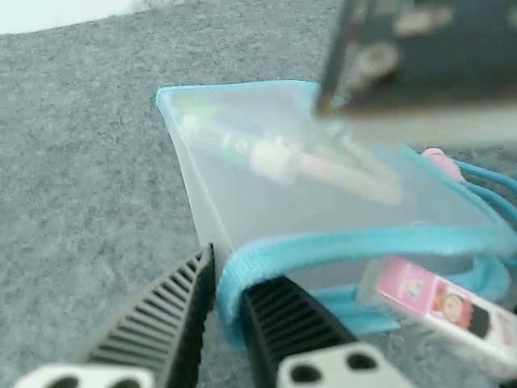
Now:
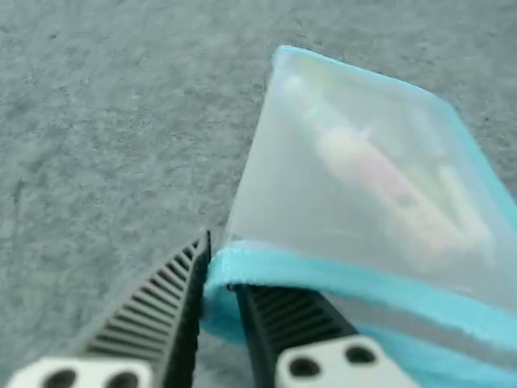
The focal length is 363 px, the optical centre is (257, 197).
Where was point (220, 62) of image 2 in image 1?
[74, 115]
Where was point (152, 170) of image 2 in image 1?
[24, 229]
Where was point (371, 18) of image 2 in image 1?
[206, 39]
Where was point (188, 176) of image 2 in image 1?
[61, 222]
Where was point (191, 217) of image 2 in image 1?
[71, 257]
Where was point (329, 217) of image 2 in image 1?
[192, 208]
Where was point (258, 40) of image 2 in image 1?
[108, 86]
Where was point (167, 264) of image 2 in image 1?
on the gripper
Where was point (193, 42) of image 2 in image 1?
[45, 107]
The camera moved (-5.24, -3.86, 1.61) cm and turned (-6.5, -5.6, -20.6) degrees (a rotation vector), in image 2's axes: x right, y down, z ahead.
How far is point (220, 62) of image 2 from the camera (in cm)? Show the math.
Match in image 1: (74, 115)
Lens distortion: small
Without the rotation = (74, 115) rotated by (6.5, 5.6, 20.6) degrees = (157, 21)
Parallax in x = 157 - 220 = -63 px
Pixels from centre = 157 - 257 = -100 px
Depth = (focal length * move right - pixels from centre * move ahead) / parallax = (363 * (-5.24) - (-100) * 1.61) / (-63) = (-1902.12 - (-161)) / (-63) = -1741.12 / (-63) = 27.6 cm
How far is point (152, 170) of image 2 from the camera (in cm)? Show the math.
Match in image 1: (24, 229)
Lens distortion: small
Without the rotation = (24, 229) rotated by (6.5, 5.6, 20.6) degrees = (79, 114)
Parallax in x = 79 - 152 = -73 px
Pixels from centre = 79 - 257 = -178 px
Depth = (focal length * move right - pixels from centre * move ahead) / parallax = (363 * (-5.24) - (-178) * 1.61) / (-73) = (-1902.12 - (-286.58)) / (-73) = -1615.54 / (-73) = 22.1 cm
